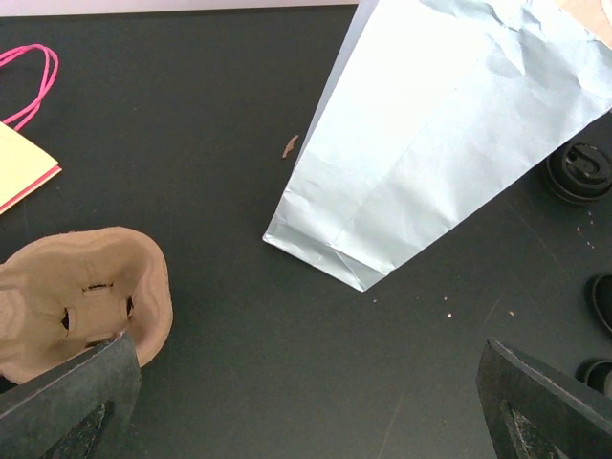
To close up the packing gap between the gripper and the brown pulp cup carrier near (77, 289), which direction should the brown pulp cup carrier be pushed, as seen from the camera, right or left?
(A) right
(B) left
A

The brown pulp cup carrier gets reached by a sideways scan starting at the image centre if the scan goes which way, right or left?
(A) right
(B) left
B

Which border of the image, left or right, is farther from the white bag near (449, 96)?
(A) left
(B) right
A

